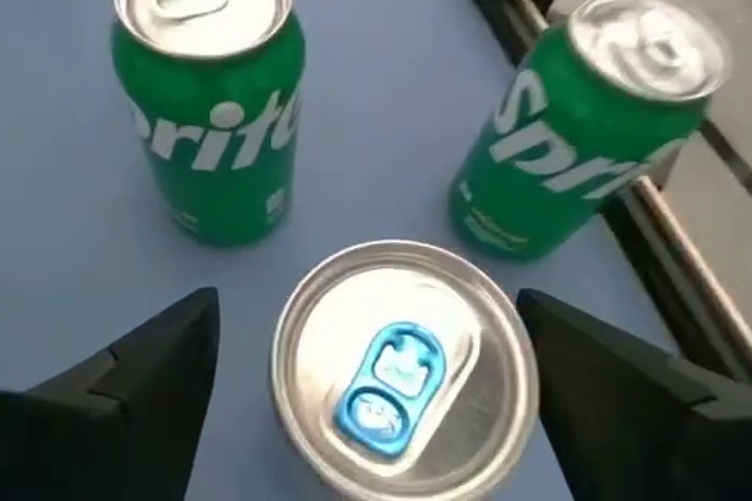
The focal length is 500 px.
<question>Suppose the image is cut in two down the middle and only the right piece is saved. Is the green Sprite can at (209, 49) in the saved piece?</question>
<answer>No</answer>
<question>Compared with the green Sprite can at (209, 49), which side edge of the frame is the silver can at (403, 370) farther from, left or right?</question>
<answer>Left</answer>
